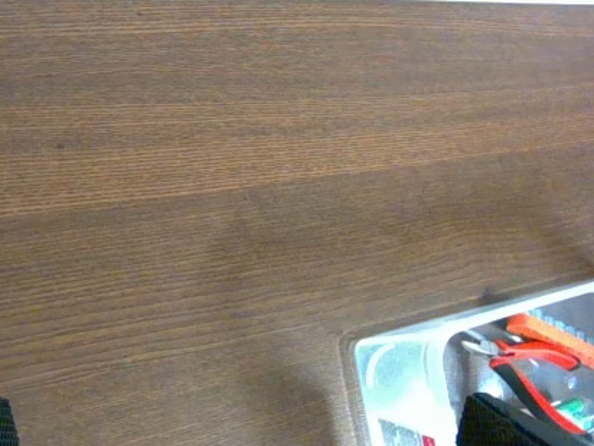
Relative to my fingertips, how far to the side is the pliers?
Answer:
The lateral offset of the pliers from the gripper fingertips is 0.231 m right.
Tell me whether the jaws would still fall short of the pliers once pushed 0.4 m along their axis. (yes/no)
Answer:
No
